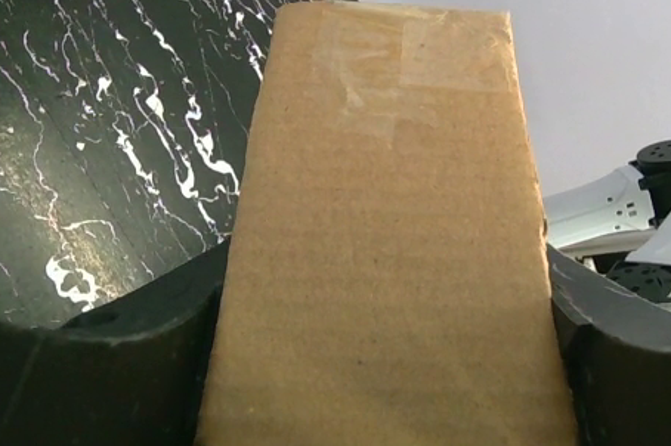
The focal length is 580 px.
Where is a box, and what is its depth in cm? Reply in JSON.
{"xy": [386, 346], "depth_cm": 8.3}
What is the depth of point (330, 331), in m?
0.083
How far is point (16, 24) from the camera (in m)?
0.400
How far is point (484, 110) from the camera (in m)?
0.108
